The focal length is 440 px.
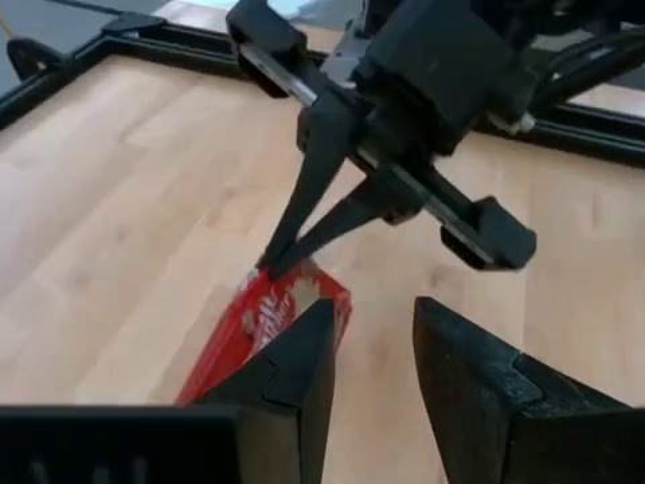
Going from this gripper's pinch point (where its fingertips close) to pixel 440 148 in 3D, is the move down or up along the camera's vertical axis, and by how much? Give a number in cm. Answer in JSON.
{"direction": "up", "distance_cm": 6.3}

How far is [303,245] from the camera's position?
0.210 metres

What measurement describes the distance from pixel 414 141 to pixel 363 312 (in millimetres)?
158

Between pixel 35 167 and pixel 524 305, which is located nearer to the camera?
pixel 524 305

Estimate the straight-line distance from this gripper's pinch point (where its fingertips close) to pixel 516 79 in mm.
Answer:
105

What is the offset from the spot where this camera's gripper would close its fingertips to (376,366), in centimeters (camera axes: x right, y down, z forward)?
(2.4, 6.5, 18.9)

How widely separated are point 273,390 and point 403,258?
307 mm

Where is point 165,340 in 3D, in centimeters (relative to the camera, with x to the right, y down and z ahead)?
(-11.0, 6.9, 30.8)

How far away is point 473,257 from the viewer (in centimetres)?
24.3

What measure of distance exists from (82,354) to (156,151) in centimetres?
22.1

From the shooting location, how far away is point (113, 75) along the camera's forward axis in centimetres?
53.1

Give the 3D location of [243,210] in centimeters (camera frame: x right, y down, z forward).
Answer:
(-7.0, -2.8, 39.1)

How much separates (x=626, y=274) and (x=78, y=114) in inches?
22.01

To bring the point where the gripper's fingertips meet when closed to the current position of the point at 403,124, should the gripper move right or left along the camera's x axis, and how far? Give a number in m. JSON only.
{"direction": "right", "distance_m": 0.024}

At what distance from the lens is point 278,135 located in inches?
18.29

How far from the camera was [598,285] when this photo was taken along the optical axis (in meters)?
0.345

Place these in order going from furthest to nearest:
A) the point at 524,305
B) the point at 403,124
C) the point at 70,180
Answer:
the point at 70,180
the point at 524,305
the point at 403,124

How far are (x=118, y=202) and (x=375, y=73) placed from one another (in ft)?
0.957

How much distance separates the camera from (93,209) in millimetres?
388

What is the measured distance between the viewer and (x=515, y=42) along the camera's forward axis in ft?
0.701

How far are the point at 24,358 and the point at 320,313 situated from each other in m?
0.293

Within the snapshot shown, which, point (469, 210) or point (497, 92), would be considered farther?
point (469, 210)

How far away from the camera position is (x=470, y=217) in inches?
8.28

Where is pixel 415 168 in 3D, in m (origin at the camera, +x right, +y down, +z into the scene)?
(0.045, -0.035, 0.209)

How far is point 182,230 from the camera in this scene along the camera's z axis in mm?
375

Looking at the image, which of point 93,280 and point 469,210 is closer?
point 469,210

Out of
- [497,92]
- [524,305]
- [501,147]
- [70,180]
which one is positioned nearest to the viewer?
[497,92]
